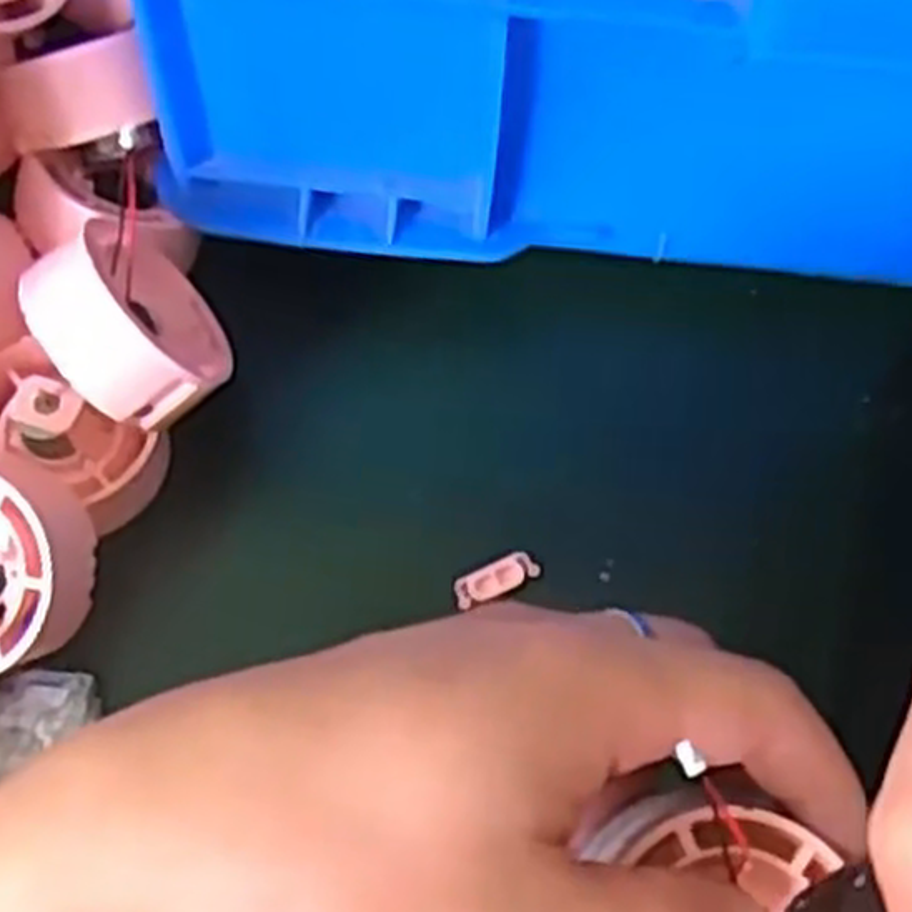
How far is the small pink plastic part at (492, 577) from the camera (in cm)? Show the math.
Endpoints: (455, 599), (536, 562)
Actual size ≈ 2.5 cm
Size in the image = √((536 − 455)² + (599 − 562)²) = 89 px
Focal length ≈ 1280 px
Distance from the camera = focal length × actual size / size in the image = 1280 × 2.5 / 89 = 36.0 cm
